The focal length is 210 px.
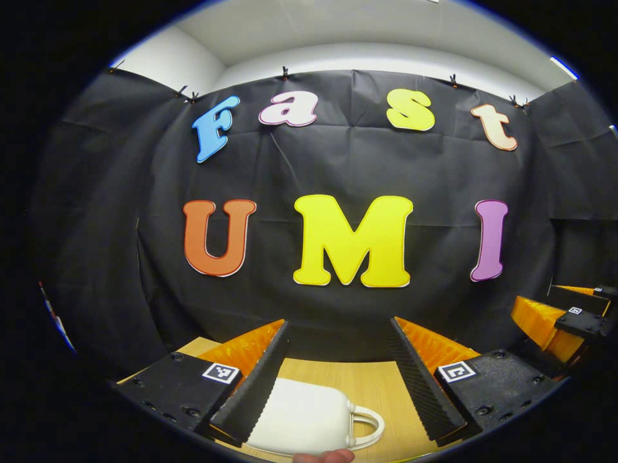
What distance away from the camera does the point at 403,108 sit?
1.756 ft

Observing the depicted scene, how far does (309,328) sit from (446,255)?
45.6cm

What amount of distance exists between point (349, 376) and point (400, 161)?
73.7 cm

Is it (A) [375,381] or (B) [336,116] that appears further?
(B) [336,116]

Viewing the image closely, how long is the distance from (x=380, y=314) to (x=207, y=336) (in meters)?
0.63

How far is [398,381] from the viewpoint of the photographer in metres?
0.38

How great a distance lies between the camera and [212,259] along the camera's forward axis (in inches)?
23.61

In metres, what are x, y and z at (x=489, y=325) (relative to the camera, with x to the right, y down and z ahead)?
(0.588, 0.372, 0.409)

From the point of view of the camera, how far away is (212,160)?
0.63m

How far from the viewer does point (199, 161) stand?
639mm

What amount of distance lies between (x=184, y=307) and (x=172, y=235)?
30.2 cm

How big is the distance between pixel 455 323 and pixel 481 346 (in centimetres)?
20.9

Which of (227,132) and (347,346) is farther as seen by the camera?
(227,132)

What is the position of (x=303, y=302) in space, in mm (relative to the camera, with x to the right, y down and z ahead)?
(-21, 221, 532)

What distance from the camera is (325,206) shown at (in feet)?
1.78

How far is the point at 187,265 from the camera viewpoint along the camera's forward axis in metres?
0.62

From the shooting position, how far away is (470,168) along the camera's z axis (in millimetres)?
472

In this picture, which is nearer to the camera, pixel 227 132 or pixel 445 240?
pixel 445 240

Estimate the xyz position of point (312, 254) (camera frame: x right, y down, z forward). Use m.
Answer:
(0.008, 0.071, 0.538)

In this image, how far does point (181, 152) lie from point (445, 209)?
990 millimetres

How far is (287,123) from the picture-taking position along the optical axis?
595mm
